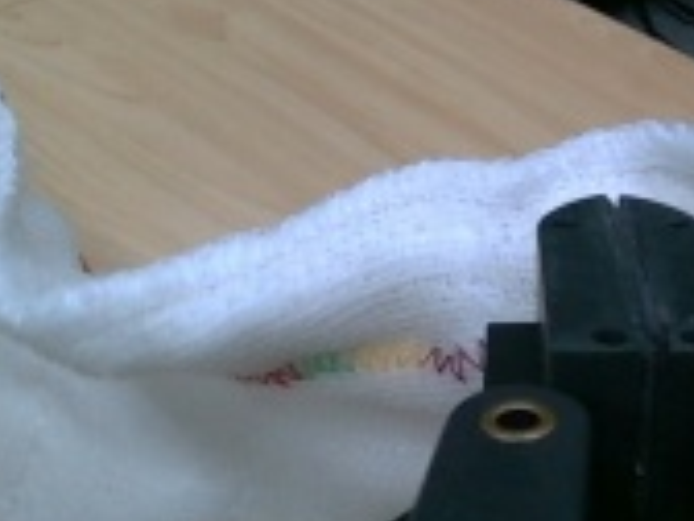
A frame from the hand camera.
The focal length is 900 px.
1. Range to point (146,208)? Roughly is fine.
Around 0.38 m.
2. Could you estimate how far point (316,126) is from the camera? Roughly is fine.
Around 0.42 m.
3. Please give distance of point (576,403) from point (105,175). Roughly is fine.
Around 0.35 m.
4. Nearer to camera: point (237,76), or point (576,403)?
Point (576,403).
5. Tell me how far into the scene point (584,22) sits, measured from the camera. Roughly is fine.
Around 0.50 m.
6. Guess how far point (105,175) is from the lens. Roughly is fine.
Around 0.40 m.
